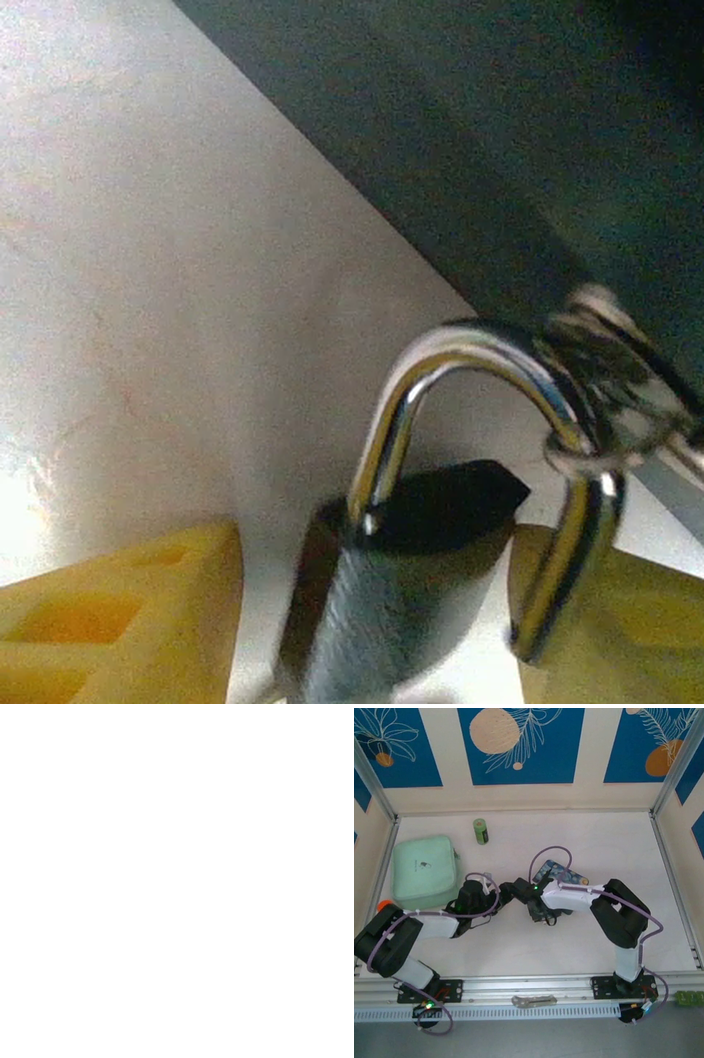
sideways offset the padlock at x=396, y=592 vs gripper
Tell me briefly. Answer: Approximately 0.2 centimeters right.
